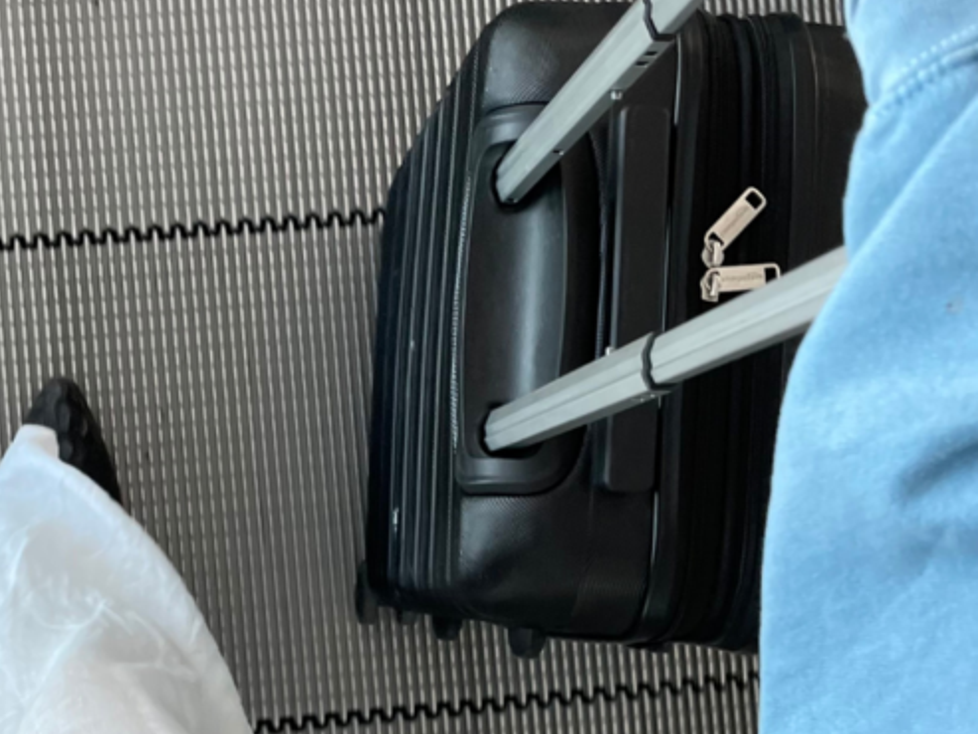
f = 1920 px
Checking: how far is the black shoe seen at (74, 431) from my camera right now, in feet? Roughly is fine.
4 ft

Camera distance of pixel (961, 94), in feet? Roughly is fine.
2 ft

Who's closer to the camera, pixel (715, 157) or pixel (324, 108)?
Pixel (715, 157)

